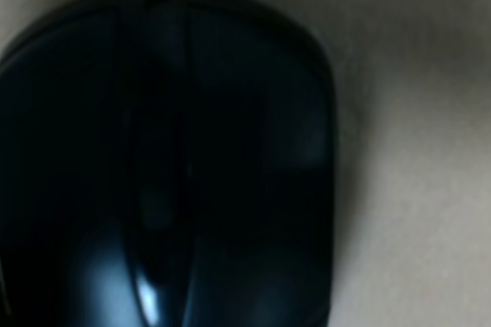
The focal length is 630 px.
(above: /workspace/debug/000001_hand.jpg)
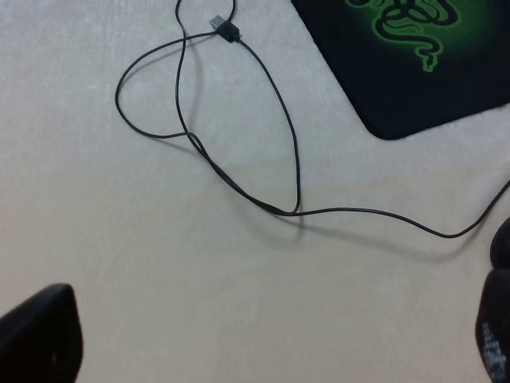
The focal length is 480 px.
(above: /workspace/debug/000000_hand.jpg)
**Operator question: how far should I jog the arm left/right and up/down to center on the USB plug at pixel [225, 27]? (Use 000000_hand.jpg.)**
left 3.4 centimetres, then up 4.0 centimetres

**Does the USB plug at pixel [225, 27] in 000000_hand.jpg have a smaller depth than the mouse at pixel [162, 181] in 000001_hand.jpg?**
no

